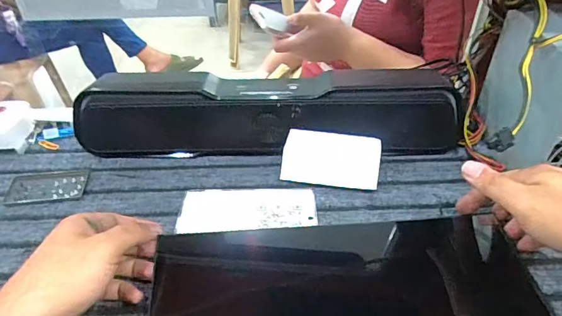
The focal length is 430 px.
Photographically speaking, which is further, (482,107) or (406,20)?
(406,20)

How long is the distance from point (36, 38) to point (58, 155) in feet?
3.804

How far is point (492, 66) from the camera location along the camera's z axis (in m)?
0.483

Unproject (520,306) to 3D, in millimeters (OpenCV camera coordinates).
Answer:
(226, 140, 403)

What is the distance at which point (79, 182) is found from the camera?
474mm

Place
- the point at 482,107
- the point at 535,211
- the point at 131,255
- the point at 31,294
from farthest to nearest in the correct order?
1. the point at 482,107
2. the point at 131,255
3. the point at 535,211
4. the point at 31,294

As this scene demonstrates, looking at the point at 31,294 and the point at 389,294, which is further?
the point at 389,294

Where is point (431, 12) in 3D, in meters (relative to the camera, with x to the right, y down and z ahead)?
(0.224, -0.216, 0.635)

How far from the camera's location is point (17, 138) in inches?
20.50

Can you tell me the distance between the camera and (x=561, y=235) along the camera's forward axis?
0.946ft

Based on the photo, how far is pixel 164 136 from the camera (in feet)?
1.678

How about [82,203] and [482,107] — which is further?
[482,107]

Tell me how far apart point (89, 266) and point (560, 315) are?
0.359 meters

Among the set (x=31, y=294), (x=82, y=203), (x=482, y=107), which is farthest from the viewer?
(x=482, y=107)

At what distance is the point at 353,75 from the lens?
19.82 inches

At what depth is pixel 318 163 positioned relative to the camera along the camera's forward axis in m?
0.459

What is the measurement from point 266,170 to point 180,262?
0.271 m

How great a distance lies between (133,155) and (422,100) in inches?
13.37

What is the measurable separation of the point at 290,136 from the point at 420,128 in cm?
16.2

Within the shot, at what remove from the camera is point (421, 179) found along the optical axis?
0.467 metres

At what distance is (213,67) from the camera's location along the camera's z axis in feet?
7.390

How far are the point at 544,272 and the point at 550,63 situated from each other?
0.185m

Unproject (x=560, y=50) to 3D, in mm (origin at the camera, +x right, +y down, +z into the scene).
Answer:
(241, -93, 369)
